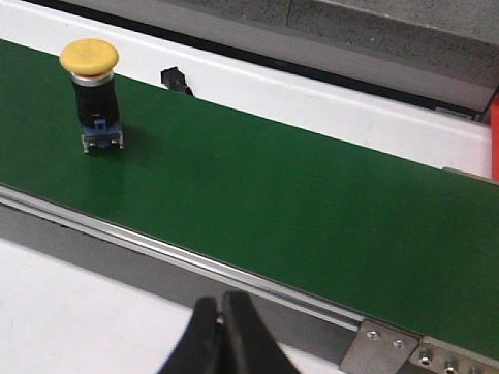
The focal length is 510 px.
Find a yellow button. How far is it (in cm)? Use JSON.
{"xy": [87, 57], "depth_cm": 30.2}
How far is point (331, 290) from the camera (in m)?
0.31
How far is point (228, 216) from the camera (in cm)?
34.7
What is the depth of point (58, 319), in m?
0.36
